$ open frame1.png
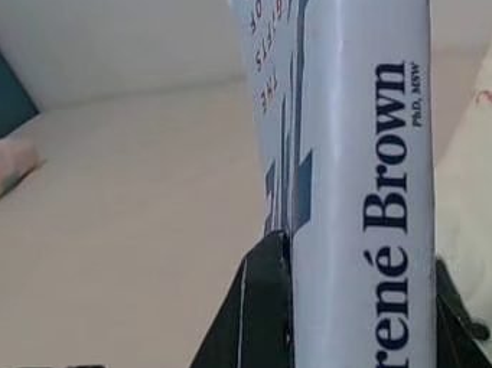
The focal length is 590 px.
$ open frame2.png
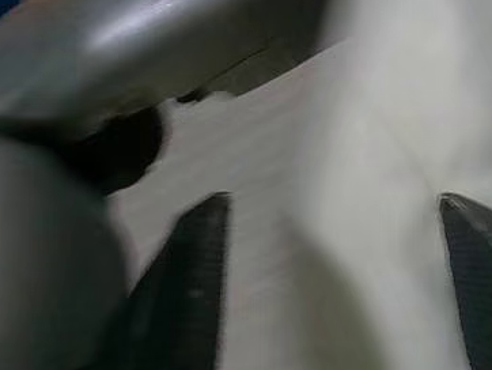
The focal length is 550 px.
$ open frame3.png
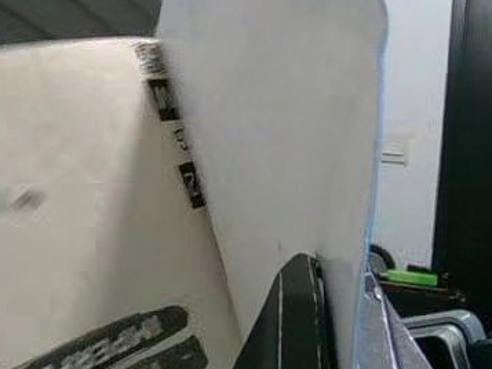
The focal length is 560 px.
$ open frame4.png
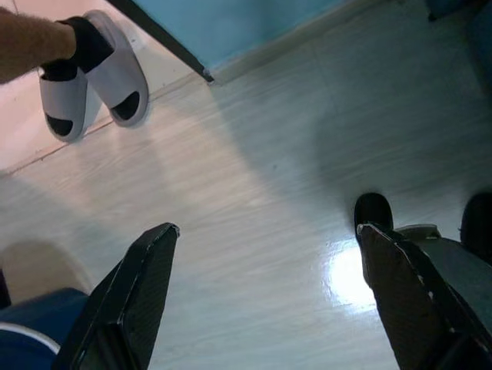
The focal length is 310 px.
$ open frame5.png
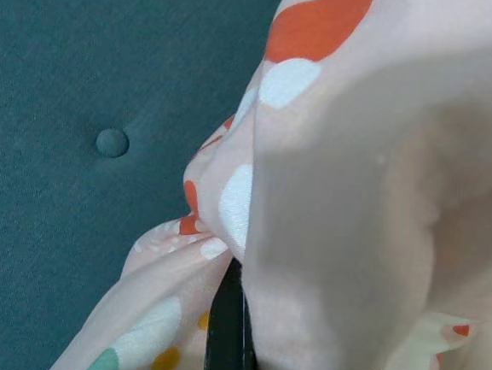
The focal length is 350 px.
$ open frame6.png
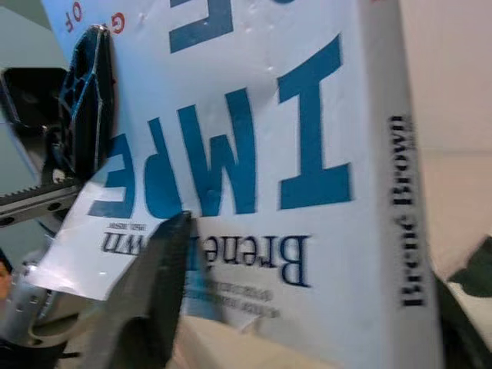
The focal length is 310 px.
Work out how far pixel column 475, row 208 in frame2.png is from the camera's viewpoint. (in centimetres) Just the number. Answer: 11
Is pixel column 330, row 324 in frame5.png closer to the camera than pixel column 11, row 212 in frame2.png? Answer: Yes
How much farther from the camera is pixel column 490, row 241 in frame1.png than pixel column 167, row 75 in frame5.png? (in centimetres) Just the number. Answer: 22
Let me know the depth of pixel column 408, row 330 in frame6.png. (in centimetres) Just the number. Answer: 8
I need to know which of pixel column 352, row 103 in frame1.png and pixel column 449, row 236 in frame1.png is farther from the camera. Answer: pixel column 449, row 236 in frame1.png
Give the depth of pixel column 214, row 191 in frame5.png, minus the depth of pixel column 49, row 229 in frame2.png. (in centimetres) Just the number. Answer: -10
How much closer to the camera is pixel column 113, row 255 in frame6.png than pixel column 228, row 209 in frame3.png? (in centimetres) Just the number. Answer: 2
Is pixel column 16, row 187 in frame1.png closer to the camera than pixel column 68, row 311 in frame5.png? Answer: No
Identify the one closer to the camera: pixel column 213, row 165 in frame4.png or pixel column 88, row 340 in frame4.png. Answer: pixel column 88, row 340 in frame4.png
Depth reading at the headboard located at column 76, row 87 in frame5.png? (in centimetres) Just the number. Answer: 22
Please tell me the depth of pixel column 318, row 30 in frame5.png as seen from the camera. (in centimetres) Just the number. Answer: 7
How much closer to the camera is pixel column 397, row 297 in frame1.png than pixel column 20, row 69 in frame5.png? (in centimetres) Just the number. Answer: 14
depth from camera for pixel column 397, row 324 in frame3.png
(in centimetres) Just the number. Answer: 8
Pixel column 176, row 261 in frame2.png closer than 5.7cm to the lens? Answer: No
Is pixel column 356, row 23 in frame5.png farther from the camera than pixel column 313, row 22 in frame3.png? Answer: No
